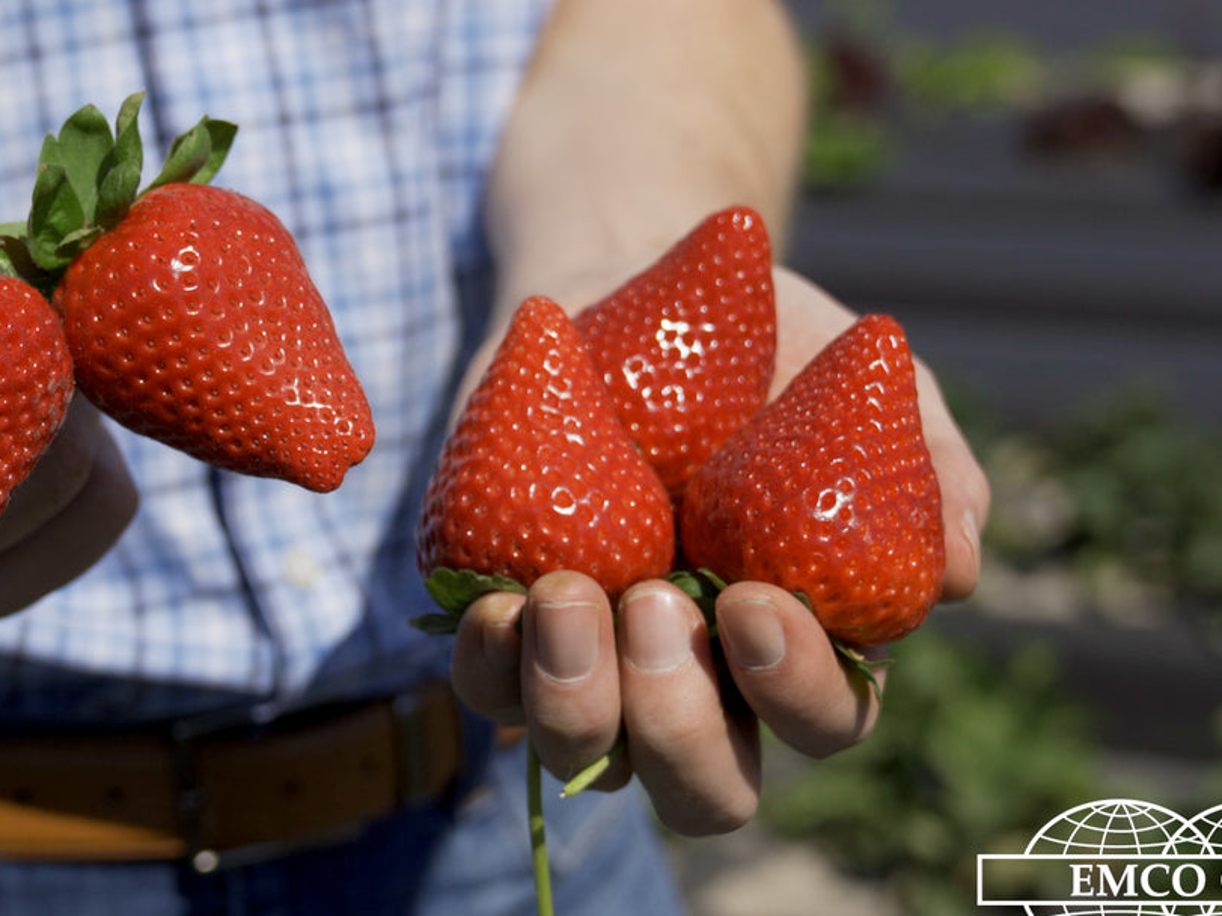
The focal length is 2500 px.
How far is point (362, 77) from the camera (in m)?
0.725
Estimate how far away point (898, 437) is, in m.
0.631
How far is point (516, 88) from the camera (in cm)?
77.9
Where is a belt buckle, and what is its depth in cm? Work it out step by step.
Position in the image: (278, 848)
Endpoints: (177, 809), (425, 746)
Apparent size = √((425 − 177)² + (809 − 746)²) = 256 px
Real size ≈ 7.6 cm
Distance = focal length × real size / apparent size = 2500 × 7.6 / 256 = 74.2 cm
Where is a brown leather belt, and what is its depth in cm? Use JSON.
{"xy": [23, 775], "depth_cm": 72.6}
